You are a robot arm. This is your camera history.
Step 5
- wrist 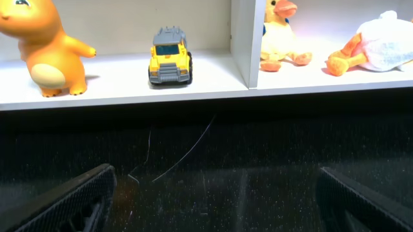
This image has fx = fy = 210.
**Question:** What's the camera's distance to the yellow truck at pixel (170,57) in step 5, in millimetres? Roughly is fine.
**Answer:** Approx. 289 millimetres

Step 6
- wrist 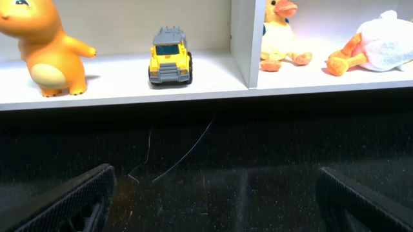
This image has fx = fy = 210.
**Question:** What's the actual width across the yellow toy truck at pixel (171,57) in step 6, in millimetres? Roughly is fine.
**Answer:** Approx. 56 millimetres

